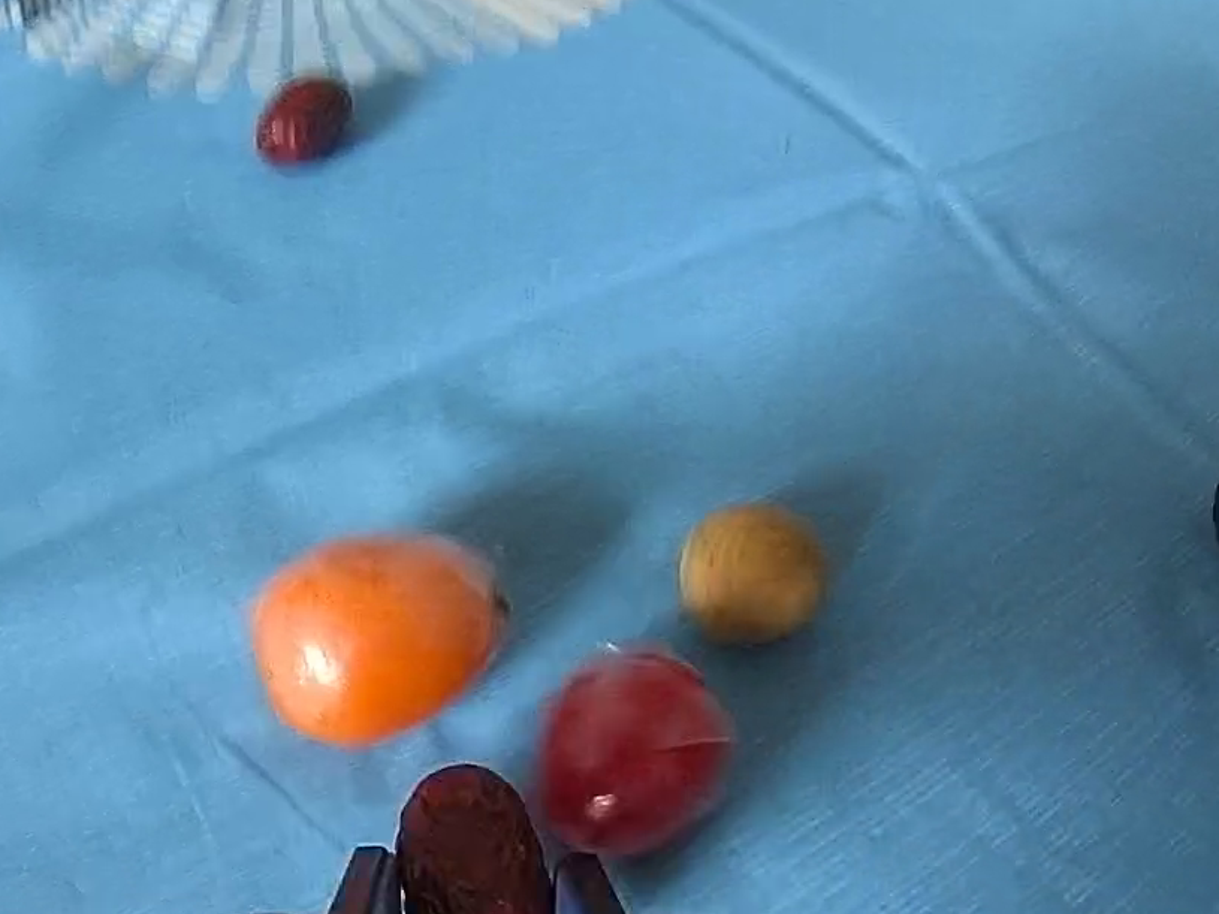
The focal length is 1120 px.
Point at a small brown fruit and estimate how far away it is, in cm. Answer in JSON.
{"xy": [750, 564], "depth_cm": 18.8}
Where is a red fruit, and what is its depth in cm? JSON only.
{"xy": [633, 754], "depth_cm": 16.7}
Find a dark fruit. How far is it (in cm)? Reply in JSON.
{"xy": [476, 881], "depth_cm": 14.2}
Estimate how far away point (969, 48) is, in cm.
31.2
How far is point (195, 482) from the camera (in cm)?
22.2
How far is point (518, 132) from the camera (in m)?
0.283
